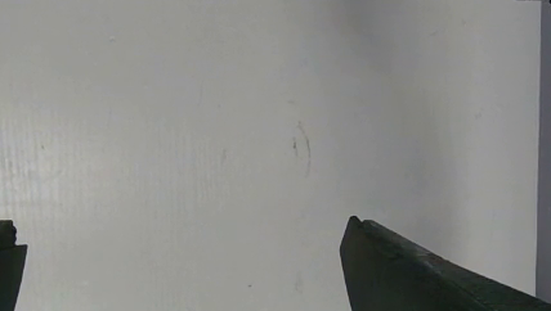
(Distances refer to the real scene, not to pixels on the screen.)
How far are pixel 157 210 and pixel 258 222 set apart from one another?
0.10 m

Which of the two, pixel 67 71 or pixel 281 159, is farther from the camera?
pixel 281 159

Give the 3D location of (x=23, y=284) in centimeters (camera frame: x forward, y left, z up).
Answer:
(30.7, 14.7, -7.6)

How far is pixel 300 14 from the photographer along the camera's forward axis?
1.563ft

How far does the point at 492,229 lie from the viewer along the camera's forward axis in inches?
29.14

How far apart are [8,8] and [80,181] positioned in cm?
11.0

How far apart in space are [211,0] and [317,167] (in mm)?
172

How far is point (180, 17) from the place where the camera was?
1.269 feet

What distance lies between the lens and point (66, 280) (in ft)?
1.07

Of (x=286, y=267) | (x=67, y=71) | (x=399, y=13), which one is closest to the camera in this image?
(x=67, y=71)

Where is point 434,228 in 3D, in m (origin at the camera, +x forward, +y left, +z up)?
(0.637, -0.170, -0.079)

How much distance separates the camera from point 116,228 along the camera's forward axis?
0.35 metres

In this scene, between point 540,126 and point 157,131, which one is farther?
point 540,126

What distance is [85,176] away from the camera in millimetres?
336

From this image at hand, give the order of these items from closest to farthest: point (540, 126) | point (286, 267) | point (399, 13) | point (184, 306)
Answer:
point (184, 306)
point (286, 267)
point (399, 13)
point (540, 126)

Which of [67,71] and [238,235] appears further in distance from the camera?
[238,235]

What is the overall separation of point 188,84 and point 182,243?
4.45 inches

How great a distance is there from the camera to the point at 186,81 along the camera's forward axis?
1.284 ft

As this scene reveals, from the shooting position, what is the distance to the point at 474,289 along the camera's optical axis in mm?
99

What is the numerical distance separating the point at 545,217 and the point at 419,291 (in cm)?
81.4

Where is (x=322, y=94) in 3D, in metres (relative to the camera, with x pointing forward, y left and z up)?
(0.498, -0.039, 0.053)

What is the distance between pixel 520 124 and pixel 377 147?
1.064 ft

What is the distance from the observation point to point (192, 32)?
39.5cm
